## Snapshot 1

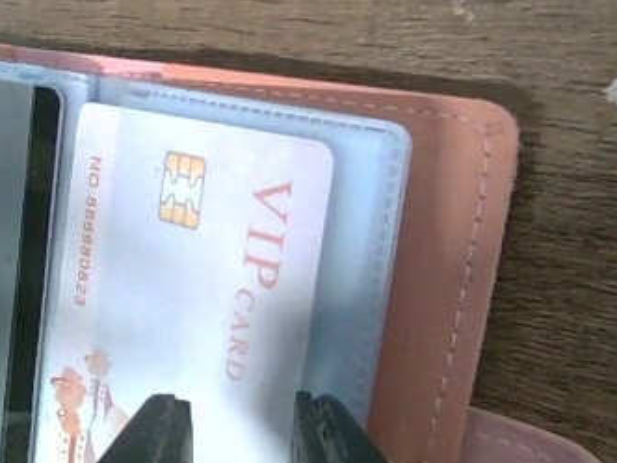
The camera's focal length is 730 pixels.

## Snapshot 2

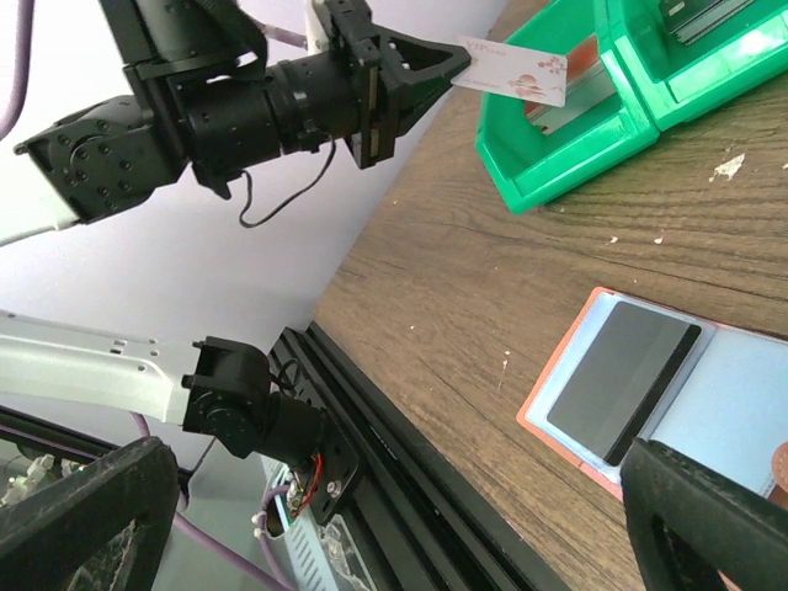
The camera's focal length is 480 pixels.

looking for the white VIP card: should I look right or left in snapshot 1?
Left.
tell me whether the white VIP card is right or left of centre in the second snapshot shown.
Right.
